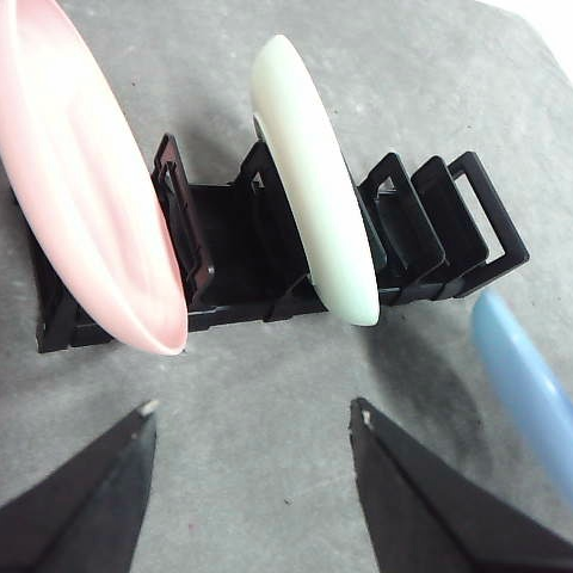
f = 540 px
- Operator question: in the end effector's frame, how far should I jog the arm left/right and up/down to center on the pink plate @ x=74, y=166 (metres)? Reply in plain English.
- Aligning the claw with the pink plate @ x=74, y=166 in the gripper's frame takes 0.101 m left and 0.028 m up.
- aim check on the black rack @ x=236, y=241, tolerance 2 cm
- nope
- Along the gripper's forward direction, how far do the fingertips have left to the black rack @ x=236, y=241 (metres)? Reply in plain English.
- The approach depth from the fingertips to the black rack @ x=236, y=241 is about 0.302 m.
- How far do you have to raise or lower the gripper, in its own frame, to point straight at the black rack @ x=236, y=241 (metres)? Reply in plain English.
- The TCP, moving up or down in gripper coordinates to center on the black rack @ x=236, y=241, needs to go 0.043 m down.
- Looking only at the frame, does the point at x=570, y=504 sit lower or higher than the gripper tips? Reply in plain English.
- The point at x=570, y=504 is lower in the frame.
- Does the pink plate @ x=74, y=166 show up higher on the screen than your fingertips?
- Yep.
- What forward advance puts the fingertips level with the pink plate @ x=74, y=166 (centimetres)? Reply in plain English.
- The forward distance from the fingertips along the tool axis to the pink plate @ x=74, y=166 is 20.0 cm.
